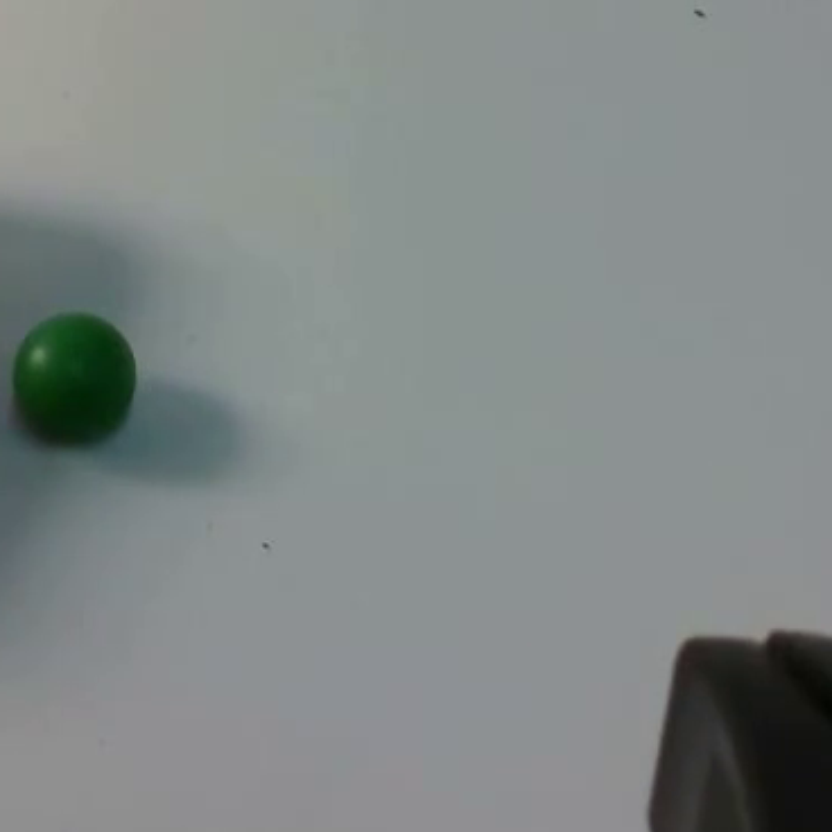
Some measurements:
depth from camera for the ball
47.1 cm

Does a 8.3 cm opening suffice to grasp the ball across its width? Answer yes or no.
Yes

